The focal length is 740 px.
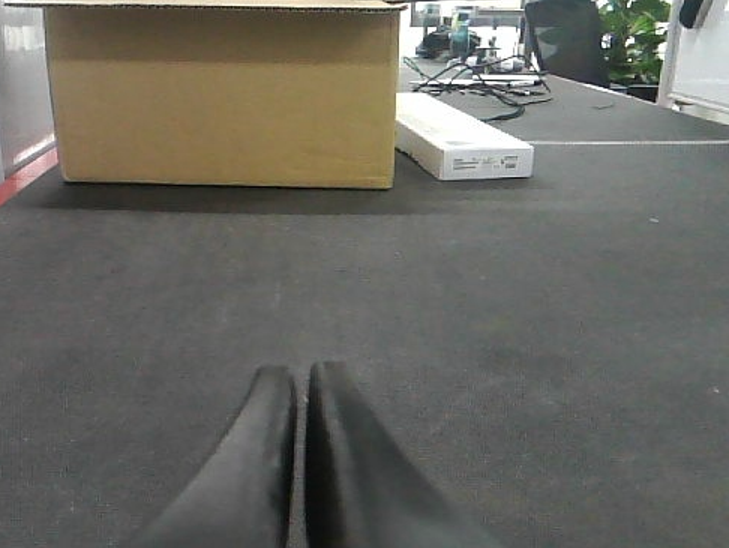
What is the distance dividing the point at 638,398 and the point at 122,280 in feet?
1.436

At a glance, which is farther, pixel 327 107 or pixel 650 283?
pixel 327 107

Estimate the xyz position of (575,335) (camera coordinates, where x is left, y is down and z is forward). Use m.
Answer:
(-0.163, 0.047, 0.600)

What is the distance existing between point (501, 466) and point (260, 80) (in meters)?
0.646

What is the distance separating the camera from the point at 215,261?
0.723 metres

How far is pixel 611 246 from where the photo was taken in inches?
31.86

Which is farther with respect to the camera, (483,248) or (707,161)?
(707,161)

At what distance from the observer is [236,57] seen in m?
0.919

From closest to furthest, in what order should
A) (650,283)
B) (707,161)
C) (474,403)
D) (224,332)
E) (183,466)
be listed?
(183,466), (474,403), (224,332), (650,283), (707,161)

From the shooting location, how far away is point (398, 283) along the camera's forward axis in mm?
688

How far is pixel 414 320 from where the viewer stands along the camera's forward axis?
613mm

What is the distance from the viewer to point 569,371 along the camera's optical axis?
1.786ft

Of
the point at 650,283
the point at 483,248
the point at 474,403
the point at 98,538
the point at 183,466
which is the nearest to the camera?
the point at 98,538

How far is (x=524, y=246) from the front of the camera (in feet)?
2.623

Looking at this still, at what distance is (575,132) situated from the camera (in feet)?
4.735

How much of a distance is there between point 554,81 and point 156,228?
1.708 m

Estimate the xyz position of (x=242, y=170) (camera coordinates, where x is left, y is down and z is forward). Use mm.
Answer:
(163, -139, 978)

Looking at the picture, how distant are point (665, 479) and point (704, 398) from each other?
4.21 inches

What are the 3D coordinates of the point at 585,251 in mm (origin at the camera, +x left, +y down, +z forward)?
(-227, -24, 790)

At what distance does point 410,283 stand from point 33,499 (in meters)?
0.390

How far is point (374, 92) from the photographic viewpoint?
3.112ft

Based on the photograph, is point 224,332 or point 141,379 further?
point 224,332

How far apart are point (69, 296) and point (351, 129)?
0.461 metres
